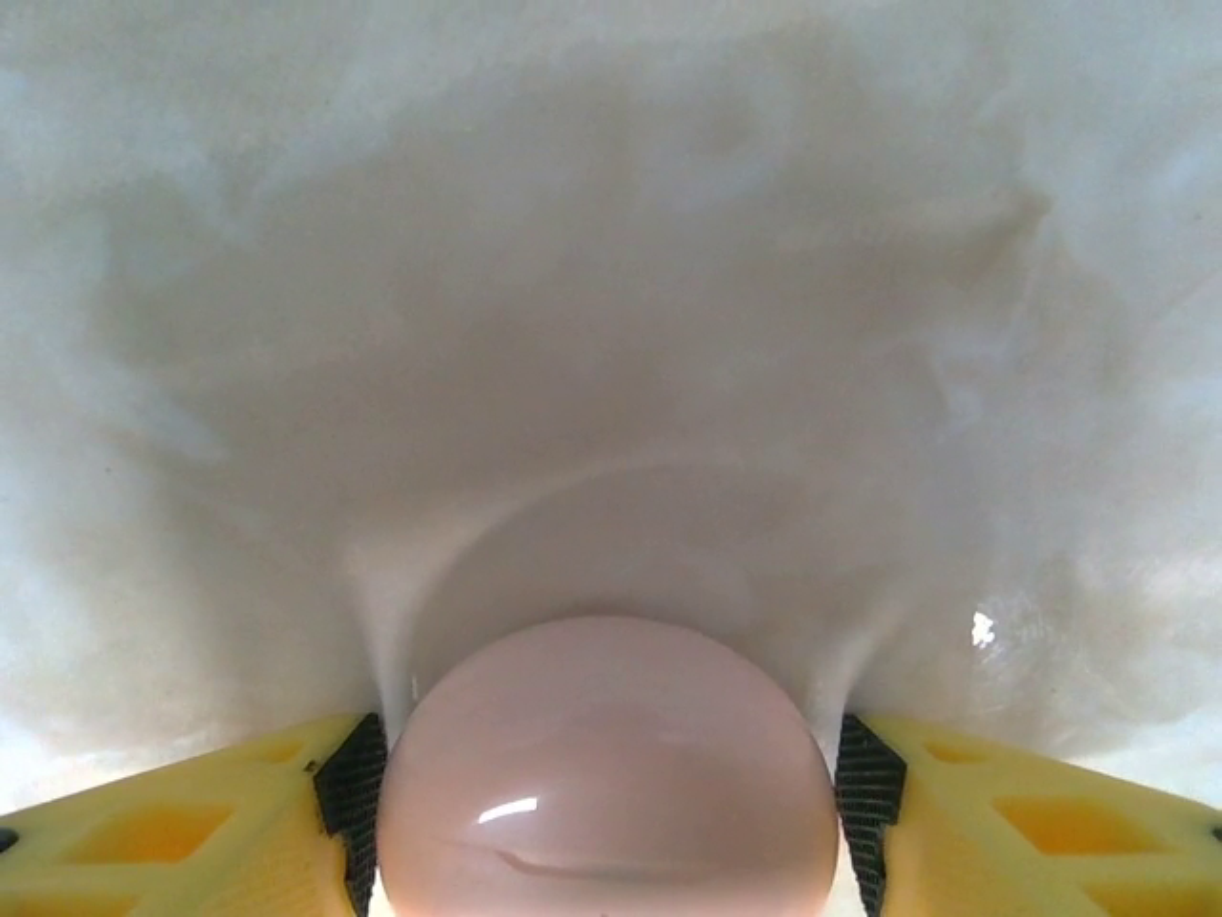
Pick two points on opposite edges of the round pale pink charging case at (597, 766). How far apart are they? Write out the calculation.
True span ≈ 5.0 cm
Edges: (388, 766), (825, 766)
Span in pixels = 825 − 388 = 437 px
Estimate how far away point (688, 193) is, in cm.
7.0
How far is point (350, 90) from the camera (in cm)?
6.7
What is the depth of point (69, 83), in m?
0.07
